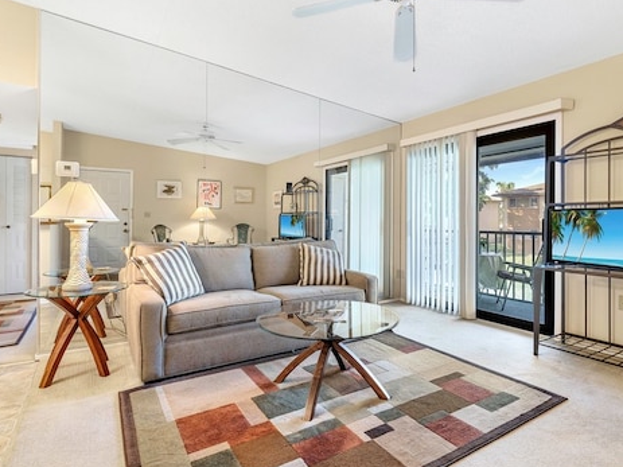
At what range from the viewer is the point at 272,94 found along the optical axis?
4.18 meters

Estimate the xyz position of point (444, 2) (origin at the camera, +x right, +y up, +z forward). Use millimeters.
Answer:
(897, 1535, 2444)

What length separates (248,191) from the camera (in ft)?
13.6

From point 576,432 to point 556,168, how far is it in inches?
95.7

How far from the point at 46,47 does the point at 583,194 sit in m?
4.63

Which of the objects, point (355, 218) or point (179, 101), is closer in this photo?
point (179, 101)

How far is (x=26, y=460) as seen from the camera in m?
1.61

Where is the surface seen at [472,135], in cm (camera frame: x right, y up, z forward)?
(182, 109, 399)

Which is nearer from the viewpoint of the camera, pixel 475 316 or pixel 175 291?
pixel 175 291

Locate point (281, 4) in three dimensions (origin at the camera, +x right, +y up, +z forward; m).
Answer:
(-0.19, 1.57, 2.60)

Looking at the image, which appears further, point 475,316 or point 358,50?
point 475,316

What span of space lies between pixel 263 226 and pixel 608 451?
3.50 metres

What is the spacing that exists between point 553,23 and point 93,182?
383 cm

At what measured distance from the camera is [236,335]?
107 inches

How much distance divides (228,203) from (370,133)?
2.21 m

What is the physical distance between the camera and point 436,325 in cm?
372

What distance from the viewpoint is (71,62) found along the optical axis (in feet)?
10.6

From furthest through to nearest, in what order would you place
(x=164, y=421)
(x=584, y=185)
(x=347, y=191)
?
(x=347, y=191) > (x=584, y=185) > (x=164, y=421)

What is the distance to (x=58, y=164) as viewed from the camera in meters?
3.14

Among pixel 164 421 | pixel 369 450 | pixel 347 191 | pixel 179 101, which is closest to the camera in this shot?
pixel 369 450

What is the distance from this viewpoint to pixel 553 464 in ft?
4.82

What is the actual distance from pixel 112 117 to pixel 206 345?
230 cm

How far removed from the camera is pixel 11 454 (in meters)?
1.67
